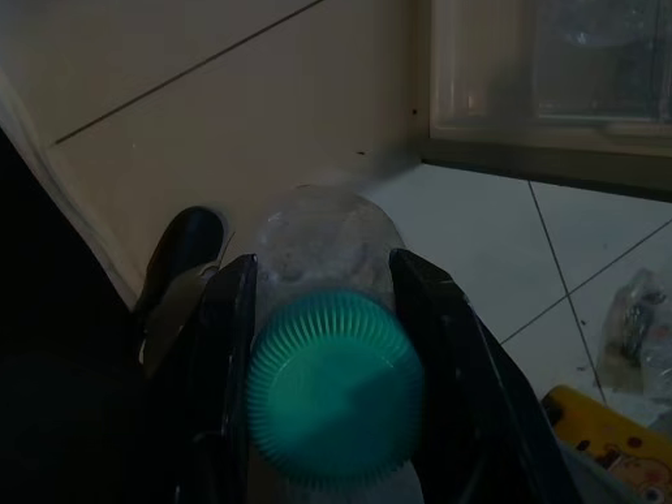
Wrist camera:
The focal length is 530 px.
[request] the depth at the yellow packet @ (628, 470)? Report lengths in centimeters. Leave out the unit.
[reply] 72.5
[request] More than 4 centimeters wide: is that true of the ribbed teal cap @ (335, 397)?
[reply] nope
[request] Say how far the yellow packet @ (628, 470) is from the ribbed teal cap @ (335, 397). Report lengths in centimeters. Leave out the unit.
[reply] 85.6
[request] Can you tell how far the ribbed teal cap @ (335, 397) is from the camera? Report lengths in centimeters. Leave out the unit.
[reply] 7.8
